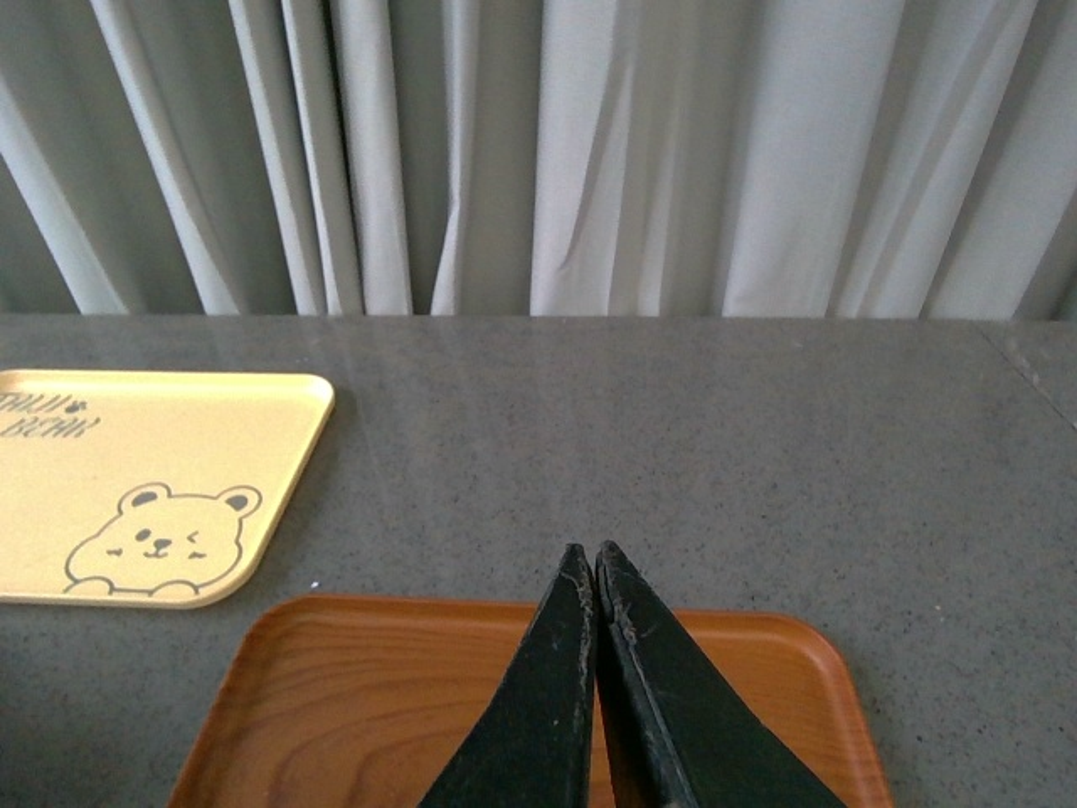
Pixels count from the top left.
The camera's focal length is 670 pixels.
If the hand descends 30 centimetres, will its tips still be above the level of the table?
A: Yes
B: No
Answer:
B
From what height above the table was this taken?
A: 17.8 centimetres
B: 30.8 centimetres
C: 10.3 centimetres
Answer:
B
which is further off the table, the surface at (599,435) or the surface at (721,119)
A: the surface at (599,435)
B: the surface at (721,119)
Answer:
B
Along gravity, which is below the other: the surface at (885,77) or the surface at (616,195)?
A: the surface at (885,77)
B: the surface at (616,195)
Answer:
B
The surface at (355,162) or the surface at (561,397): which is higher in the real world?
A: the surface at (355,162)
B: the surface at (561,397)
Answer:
A
